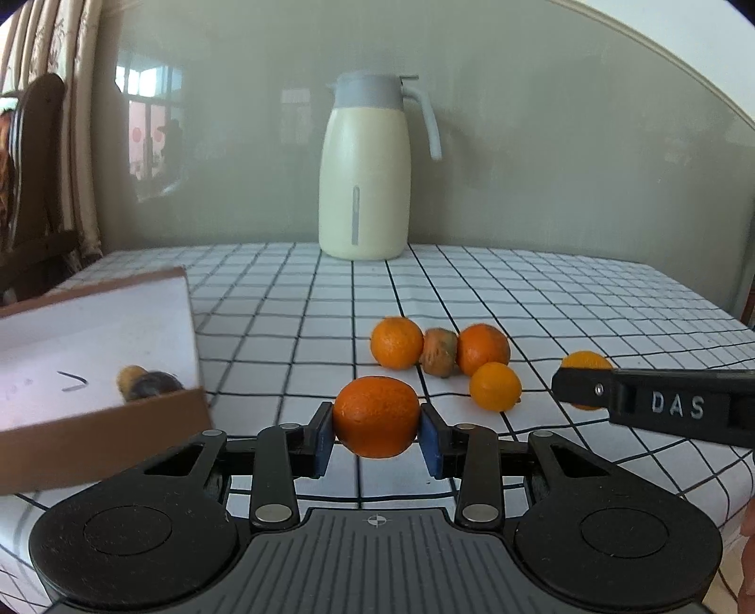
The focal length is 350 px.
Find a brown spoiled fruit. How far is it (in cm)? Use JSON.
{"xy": [440, 351], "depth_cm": 23.6}
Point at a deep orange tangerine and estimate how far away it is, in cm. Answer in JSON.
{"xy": [376, 416], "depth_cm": 12.8}
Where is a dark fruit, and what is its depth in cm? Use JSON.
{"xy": [150, 383], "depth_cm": 16.7}
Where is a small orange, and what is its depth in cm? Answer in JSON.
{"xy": [496, 385], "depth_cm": 20.7}
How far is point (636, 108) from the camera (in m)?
0.49
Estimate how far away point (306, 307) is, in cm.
34.6
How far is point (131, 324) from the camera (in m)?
0.28
